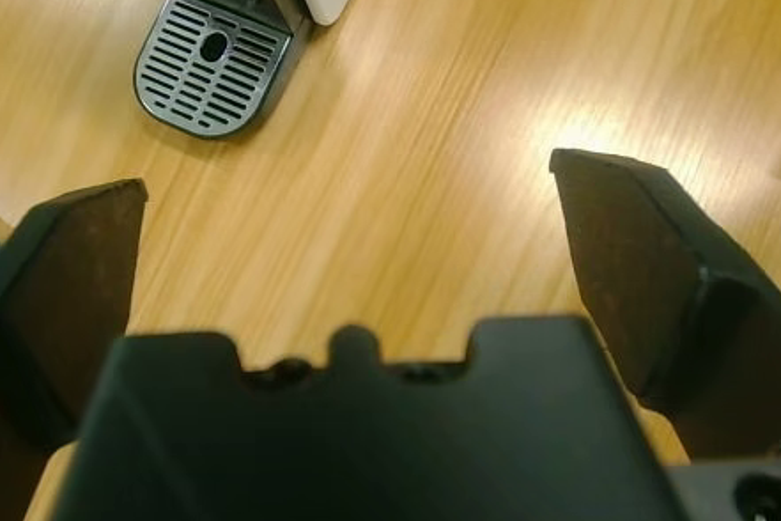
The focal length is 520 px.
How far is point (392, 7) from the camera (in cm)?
32.1
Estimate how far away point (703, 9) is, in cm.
29.3
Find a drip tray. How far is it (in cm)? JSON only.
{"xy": [211, 68], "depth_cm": 30.6}
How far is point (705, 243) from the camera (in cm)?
7.6
